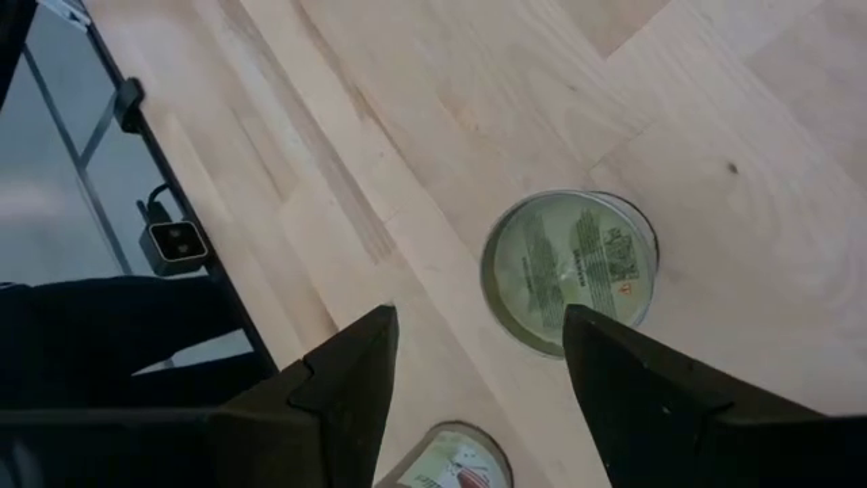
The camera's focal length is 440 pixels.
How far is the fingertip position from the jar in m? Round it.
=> 0.11 m
